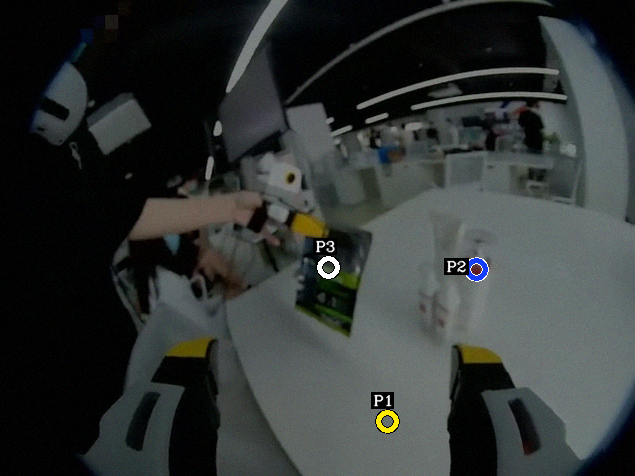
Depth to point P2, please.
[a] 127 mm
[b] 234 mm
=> b
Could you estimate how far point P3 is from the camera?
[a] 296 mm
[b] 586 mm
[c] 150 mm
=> a
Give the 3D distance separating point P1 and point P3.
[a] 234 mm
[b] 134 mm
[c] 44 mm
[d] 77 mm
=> a
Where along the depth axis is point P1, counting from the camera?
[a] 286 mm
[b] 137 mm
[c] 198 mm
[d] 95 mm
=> c
